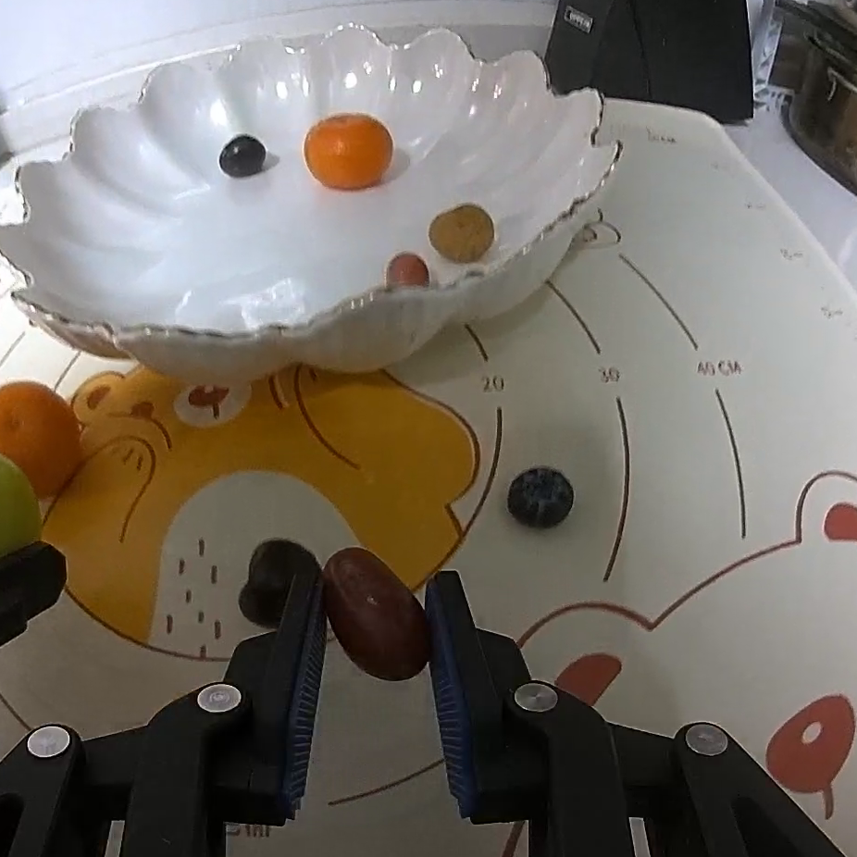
Input: To put the white scalloped bowl at pixel (182,268) dead centre, is aiming the camera a bit more to the right the correct fix?
Output: No
Input: In a top-bottom mirrored copy of this photo, which side shows the white scalloped bowl at pixel (182,268), left or right?
Output: Left
